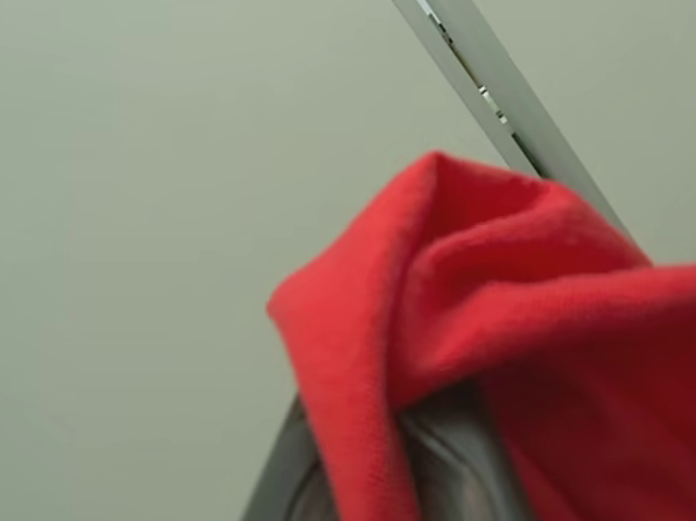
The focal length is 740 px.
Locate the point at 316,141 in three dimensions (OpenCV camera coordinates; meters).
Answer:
(-0.026, -0.104, 0.637)

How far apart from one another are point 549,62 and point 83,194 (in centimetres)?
50.9

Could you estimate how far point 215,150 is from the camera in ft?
1.94

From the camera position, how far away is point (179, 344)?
0.54m

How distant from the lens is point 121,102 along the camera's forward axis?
0.56m

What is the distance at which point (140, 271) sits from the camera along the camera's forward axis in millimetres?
539

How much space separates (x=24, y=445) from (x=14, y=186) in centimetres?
17.6

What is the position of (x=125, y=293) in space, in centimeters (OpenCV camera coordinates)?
(-15.9, 2.4, 53.0)

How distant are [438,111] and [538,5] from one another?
203 millimetres

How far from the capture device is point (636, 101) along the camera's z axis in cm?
82.9

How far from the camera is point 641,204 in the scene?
0.80m

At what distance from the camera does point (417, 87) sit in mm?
704

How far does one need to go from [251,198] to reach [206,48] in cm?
13.2

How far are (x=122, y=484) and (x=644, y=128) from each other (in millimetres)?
662

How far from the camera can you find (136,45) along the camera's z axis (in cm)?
57.8

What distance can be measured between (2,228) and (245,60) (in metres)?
0.24

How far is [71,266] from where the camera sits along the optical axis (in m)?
0.52

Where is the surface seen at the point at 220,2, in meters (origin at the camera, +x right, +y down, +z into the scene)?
(-0.107, -0.220, 0.623)
